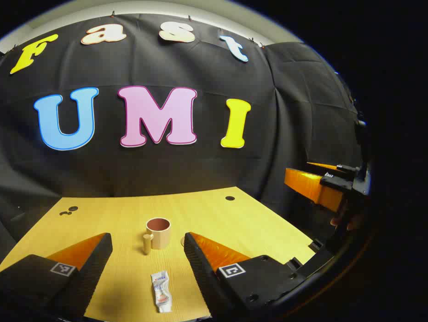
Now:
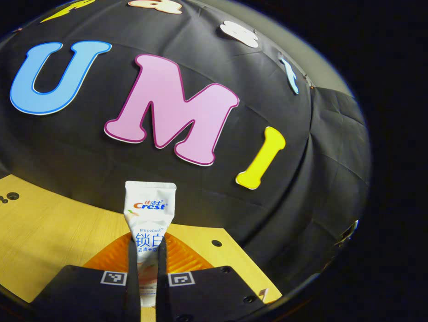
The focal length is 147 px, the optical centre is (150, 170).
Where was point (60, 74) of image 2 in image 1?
[77, 119]
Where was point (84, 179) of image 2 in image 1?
[119, 178]
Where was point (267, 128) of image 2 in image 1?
[227, 101]
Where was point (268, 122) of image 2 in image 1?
[226, 96]
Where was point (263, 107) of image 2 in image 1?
[218, 87]
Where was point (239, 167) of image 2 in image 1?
[220, 135]
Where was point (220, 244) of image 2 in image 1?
[233, 198]
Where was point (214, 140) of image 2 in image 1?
[190, 124]
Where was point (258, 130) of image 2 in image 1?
[221, 104]
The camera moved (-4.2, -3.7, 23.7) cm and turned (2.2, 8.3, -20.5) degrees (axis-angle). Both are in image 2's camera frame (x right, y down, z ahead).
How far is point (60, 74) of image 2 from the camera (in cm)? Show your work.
Same point in image 1: (77, 119)
Lens distortion: too large to triangulate
Depth ~ 27.9 cm
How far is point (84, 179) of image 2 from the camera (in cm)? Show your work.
Same point in image 1: (119, 178)
Lens distortion: too large to triangulate
Depth ~ 46.0 cm
